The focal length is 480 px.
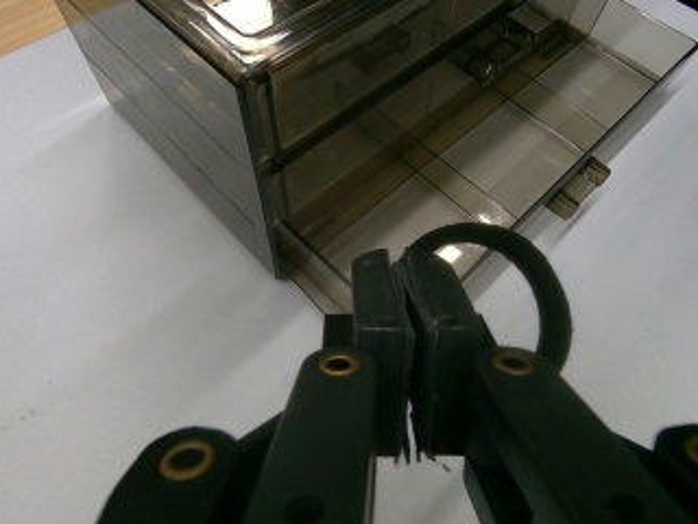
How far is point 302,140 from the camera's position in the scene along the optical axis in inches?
5.41

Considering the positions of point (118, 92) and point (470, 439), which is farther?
point (118, 92)

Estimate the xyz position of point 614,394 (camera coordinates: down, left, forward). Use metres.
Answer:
(0.051, -0.102, 0.181)

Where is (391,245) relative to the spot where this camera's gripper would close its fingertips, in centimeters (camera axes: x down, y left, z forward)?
(-1.5, -0.9, 9.2)

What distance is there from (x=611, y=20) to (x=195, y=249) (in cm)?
26.5

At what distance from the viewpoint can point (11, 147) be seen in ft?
0.723

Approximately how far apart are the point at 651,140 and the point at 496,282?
0.123 meters

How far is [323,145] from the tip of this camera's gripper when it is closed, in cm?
5.9

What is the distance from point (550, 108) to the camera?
0.247m

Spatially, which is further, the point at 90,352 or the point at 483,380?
the point at 90,352

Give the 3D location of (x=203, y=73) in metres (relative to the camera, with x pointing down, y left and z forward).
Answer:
(-0.045, 0.035, 0.113)

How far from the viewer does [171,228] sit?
0.204m

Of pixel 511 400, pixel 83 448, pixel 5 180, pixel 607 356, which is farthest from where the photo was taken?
pixel 5 180

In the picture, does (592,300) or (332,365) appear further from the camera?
(592,300)

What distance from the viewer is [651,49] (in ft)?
0.881

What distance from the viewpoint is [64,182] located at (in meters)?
0.213

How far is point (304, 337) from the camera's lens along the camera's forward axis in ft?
0.608

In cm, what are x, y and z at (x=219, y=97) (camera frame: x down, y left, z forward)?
(-4.1, 3.2, 11.6)

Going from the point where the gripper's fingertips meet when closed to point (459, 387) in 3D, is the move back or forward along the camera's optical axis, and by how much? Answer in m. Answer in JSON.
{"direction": "back", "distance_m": 0.035}

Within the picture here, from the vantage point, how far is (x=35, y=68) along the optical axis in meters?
0.244

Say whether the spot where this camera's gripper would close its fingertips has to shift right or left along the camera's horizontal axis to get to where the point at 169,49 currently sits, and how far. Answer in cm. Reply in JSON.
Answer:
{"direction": "left", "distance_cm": 5.5}

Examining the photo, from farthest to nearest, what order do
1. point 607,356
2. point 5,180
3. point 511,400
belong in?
1. point 5,180
2. point 607,356
3. point 511,400

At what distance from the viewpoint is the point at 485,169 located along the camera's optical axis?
22.7cm

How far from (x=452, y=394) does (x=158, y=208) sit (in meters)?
0.171

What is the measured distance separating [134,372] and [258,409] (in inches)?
1.93

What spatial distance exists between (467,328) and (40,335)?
173 mm

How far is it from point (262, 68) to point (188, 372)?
0.117 meters
